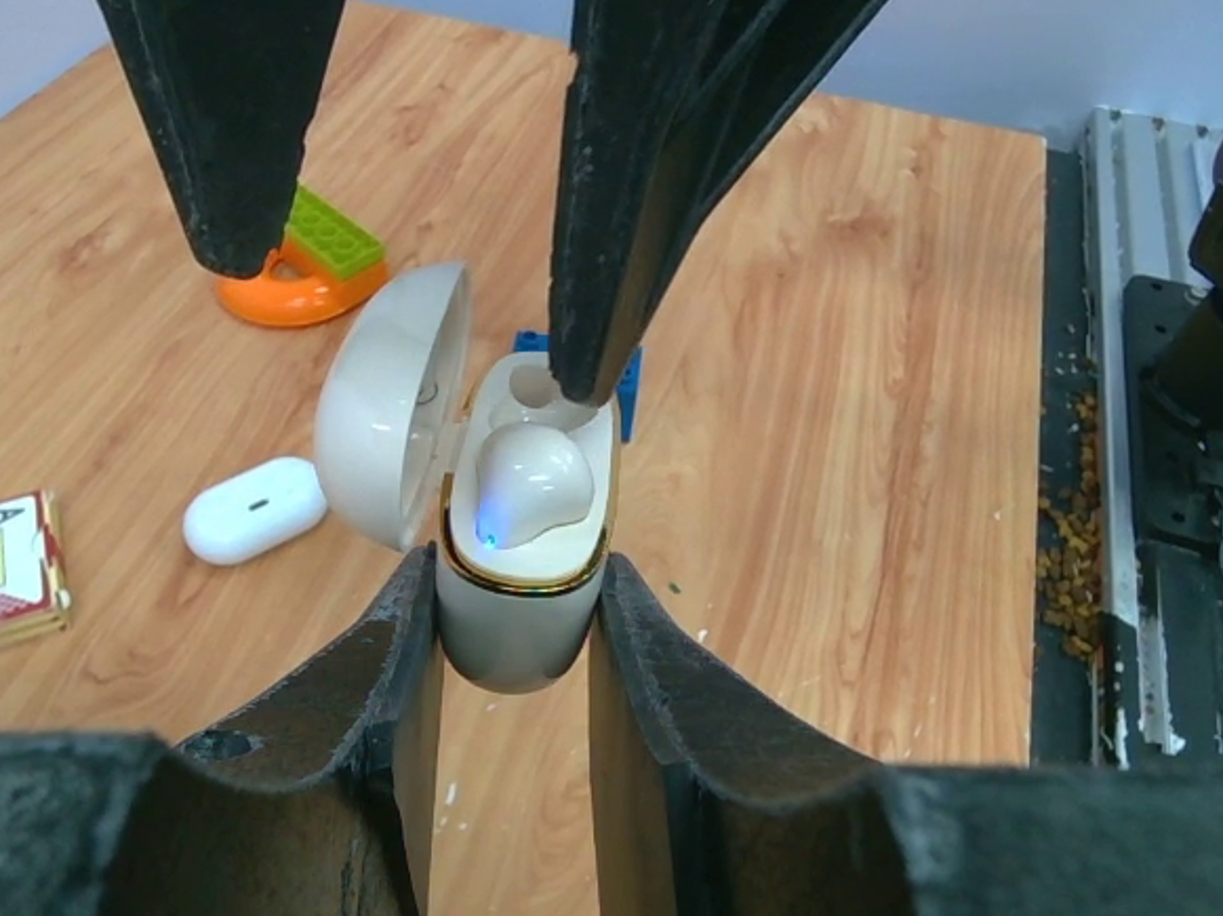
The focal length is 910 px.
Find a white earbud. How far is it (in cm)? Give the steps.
Pixel: (535, 479)
Endpoints: (478, 485), (592, 485)
Size in the image = 592 - 478 = 114 px
Physical size ~ 1.4 cm
Distance = focal length * physical size / size in the image = 910 * 1.4 / 114 = 11.2 cm
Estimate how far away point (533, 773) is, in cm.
35.7
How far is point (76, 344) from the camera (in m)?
0.503
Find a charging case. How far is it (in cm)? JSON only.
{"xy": [398, 447], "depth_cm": 10.3}
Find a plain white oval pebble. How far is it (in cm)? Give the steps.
Pixel: (262, 506)
Endpoints: (237, 477), (270, 547)
Size in the image = sqrt((270 - 237)**2 + (547 - 477)**2) = 77 px
Physical size ~ 3.6 cm
Distance = focal length * physical size / size in the image = 910 * 3.6 / 77 = 42.5 cm
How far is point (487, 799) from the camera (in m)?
0.351
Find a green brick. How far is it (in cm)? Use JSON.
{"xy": [325, 230], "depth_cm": 52.0}
